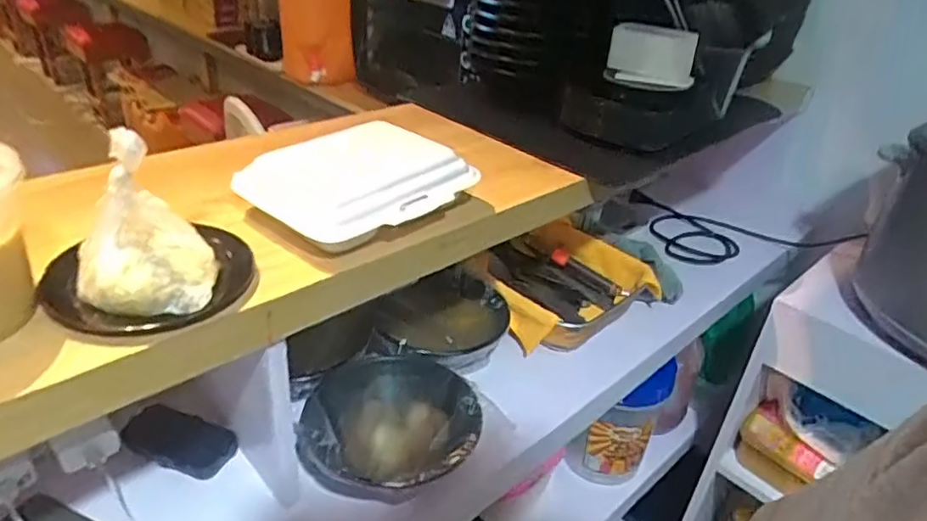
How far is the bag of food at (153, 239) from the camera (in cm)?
42.6
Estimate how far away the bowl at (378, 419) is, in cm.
62.6
